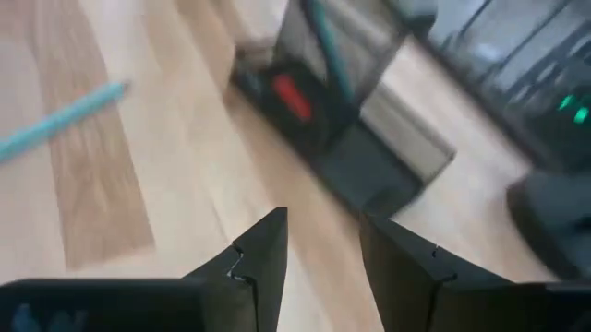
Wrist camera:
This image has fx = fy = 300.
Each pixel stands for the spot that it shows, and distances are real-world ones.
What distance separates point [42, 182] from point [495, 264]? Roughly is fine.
around 38 cm
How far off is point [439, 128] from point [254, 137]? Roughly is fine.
around 26 cm
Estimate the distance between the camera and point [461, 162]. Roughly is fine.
around 37 cm
